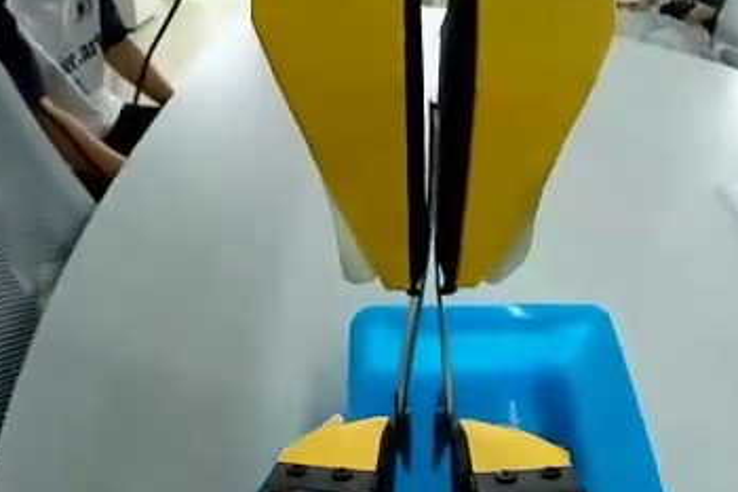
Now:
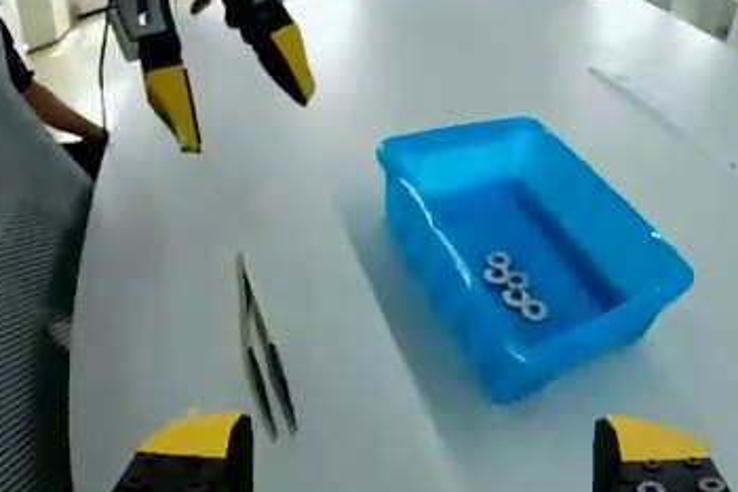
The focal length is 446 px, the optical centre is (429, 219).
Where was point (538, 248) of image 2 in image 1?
hidden
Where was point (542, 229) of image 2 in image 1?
hidden
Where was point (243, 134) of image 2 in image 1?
[258, 197]
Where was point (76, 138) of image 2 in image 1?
[152, 103]
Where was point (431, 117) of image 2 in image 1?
hidden
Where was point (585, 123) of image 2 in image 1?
[685, 279]
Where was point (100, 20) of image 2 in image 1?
out of view
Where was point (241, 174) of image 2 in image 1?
[230, 258]
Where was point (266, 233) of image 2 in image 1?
[222, 356]
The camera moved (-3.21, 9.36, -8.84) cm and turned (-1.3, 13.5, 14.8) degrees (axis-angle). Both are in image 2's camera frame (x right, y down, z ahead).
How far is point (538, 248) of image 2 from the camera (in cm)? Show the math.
In image 1: hidden, so can't triangulate
Estimated depth ≈ 28.3 cm
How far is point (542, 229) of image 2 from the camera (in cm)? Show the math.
In image 1: hidden, so can't triangulate
Estimated depth ≈ 29.7 cm
